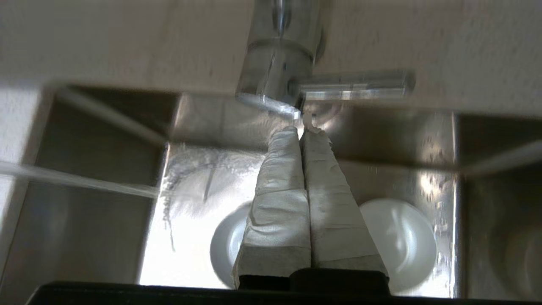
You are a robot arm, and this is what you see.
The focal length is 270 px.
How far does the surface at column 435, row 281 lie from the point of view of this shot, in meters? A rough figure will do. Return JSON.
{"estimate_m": 0.38}
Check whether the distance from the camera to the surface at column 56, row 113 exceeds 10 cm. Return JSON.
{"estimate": true}
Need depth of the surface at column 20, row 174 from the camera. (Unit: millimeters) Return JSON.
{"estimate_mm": 278}
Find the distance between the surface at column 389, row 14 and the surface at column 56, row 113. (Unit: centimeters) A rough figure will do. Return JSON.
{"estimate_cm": 35}
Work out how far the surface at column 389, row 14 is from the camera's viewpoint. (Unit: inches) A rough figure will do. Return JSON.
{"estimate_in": 9}
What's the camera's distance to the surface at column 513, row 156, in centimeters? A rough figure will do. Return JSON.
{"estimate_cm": 29}
